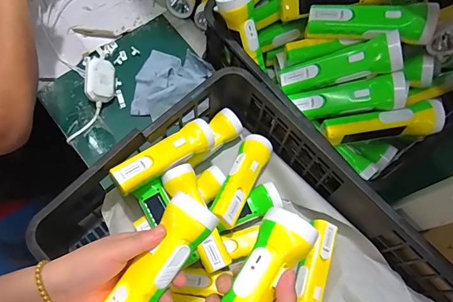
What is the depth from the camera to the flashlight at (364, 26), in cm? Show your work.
Opposite edges: (306, 23), (437, 23)
Physical size parallel to the image plane ~ 19.2 cm
Apparent size = 437 - 306 = 131 px
Focal length ~ 360 px
Distance = focal length * physical size / apparent size = 360 * 19.2 / 131 = 52.8 cm
